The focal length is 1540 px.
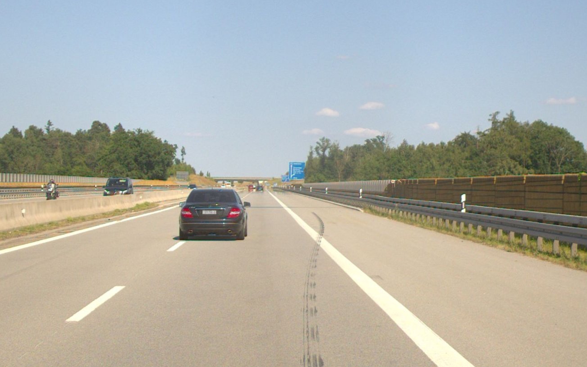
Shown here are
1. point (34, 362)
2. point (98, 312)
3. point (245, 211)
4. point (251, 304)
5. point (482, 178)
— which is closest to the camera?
point (34, 362)

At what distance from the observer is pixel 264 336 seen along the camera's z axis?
15384 millimetres

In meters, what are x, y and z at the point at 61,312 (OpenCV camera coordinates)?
(-2.71, 1.50, 18.02)

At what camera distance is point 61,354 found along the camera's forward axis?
1364 cm

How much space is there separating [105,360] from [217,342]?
1.83 metres

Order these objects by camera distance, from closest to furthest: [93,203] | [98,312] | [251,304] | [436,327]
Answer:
[436,327]
[98,312]
[251,304]
[93,203]

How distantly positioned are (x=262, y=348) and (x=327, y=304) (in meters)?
5.16

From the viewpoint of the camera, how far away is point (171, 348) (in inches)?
560

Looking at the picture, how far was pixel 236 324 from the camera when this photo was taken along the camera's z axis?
16.6 meters

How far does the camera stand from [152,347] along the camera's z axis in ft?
46.8

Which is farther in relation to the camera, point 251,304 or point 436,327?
point 251,304

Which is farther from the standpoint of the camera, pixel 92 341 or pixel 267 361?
pixel 92 341

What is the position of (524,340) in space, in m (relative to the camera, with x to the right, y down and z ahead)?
(2.27, 1.53, 15.20)

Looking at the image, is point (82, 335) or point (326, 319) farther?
point (326, 319)

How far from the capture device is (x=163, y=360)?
524 inches

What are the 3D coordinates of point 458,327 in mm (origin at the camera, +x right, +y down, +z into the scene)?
(1768, 1529, 16497)

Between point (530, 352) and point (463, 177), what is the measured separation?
51772 mm

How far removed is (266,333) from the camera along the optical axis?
15582 millimetres

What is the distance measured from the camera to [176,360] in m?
13.3

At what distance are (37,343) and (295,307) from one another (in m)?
5.05

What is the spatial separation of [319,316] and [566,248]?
56.7 ft

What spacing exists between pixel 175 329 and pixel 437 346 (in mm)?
2976

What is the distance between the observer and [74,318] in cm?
1717
